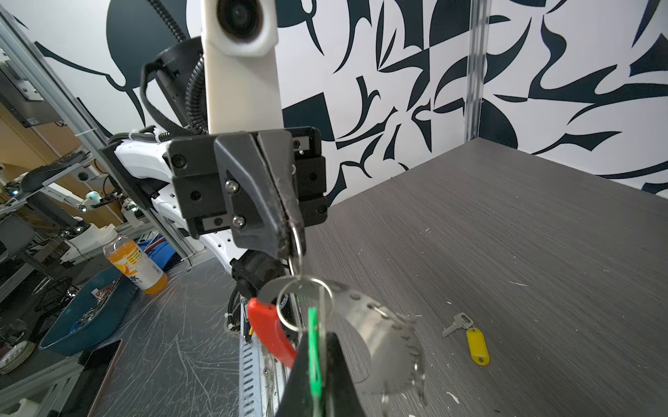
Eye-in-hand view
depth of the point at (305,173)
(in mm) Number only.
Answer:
159
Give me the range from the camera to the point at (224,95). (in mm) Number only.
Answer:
134
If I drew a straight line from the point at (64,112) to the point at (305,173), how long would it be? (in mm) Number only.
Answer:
656
